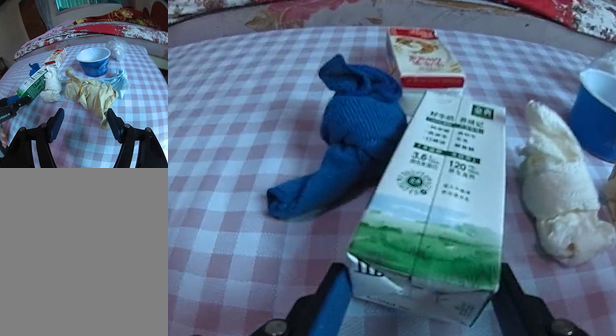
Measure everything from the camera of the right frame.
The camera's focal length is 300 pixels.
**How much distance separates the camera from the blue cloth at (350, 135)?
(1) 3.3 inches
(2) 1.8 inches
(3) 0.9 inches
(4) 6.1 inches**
(4) 6.1 inches

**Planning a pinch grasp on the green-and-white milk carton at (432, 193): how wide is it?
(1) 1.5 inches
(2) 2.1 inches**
(2) 2.1 inches

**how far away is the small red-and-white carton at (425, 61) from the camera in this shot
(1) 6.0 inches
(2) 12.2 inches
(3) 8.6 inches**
(3) 8.6 inches

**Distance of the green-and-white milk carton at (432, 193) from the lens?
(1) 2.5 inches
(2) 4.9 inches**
(2) 4.9 inches

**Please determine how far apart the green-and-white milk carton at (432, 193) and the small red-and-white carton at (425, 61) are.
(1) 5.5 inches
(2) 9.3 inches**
(1) 5.5 inches

